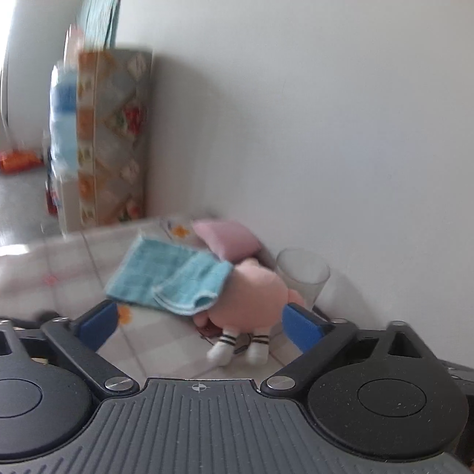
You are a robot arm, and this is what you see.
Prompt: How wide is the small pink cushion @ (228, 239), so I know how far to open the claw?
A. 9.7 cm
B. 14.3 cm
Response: A. 9.7 cm

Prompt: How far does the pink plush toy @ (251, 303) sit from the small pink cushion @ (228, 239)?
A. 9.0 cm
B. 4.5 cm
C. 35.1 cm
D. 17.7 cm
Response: D. 17.7 cm

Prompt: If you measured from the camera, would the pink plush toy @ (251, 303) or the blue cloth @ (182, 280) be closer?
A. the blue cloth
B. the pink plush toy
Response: B. the pink plush toy

